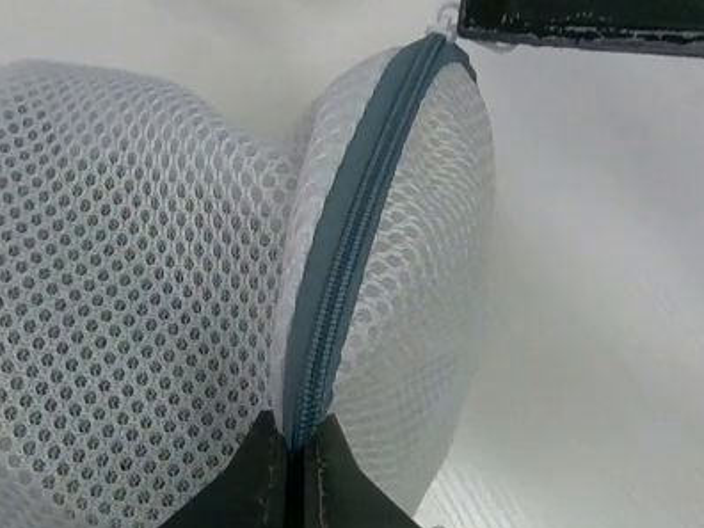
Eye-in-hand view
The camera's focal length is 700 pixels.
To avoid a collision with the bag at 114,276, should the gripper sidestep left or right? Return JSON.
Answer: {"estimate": "right"}
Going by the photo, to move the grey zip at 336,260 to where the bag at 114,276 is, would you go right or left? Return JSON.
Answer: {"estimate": "left"}
